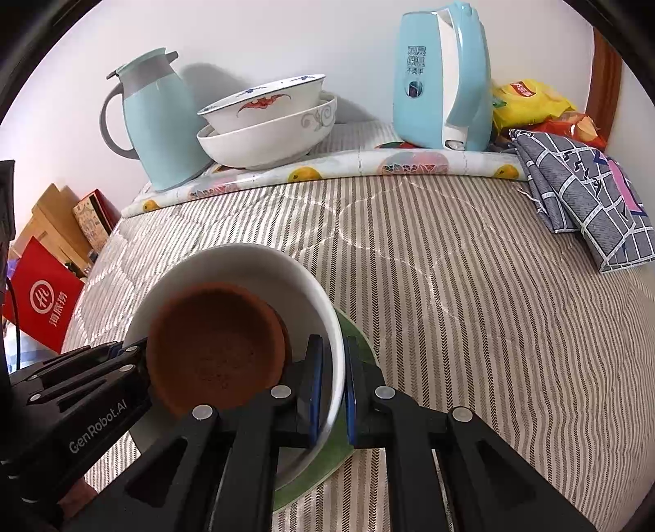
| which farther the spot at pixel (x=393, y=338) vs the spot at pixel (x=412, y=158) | the spot at pixel (x=412, y=158) |
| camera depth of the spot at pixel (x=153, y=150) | 276mm |
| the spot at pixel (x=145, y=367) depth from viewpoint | 93mm |
